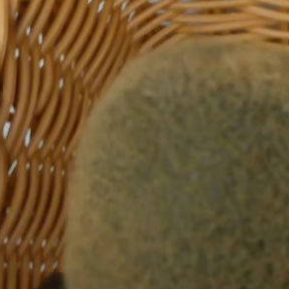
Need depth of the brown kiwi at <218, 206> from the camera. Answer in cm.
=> about 9 cm
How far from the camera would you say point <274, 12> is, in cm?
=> about 19 cm
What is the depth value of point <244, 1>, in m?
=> about 0.19 m
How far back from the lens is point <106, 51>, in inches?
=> about 7 in
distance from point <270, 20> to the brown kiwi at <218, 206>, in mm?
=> about 118 mm
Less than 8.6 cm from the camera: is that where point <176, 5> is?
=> no
